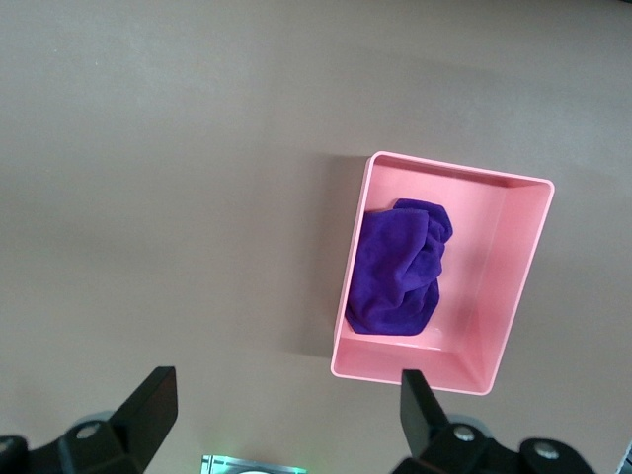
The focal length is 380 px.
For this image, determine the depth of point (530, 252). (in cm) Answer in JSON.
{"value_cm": 51.3}
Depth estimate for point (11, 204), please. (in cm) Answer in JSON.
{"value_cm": 57.9}
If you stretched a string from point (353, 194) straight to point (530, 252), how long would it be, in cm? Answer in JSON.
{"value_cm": 26.0}
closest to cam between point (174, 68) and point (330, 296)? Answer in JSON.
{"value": "point (174, 68)"}
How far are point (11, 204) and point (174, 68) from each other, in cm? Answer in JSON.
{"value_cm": 32.9}
